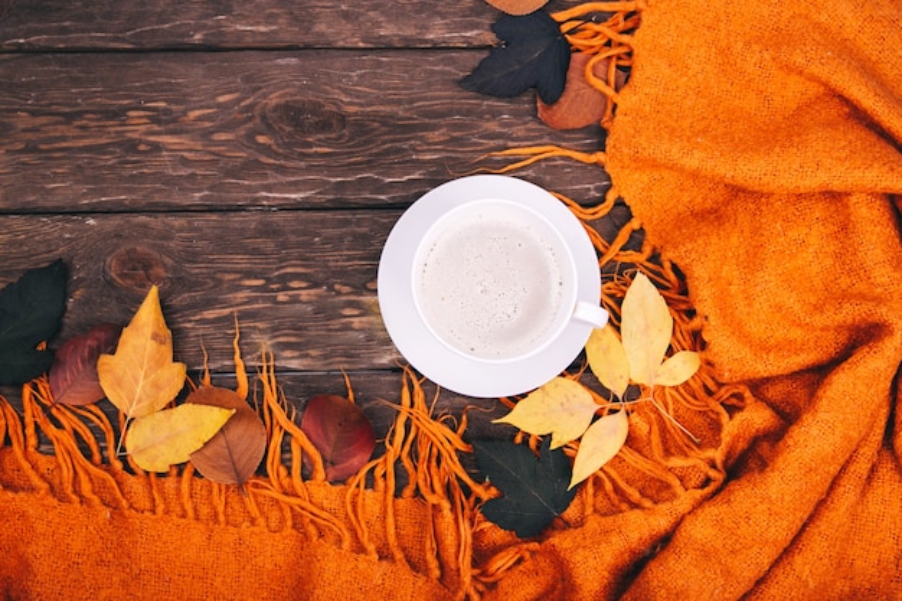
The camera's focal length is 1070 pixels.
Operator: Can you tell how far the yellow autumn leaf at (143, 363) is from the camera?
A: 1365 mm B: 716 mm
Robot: B
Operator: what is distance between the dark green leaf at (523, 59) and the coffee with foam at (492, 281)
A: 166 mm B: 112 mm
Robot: A
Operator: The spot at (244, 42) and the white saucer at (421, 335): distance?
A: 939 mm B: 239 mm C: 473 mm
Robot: B
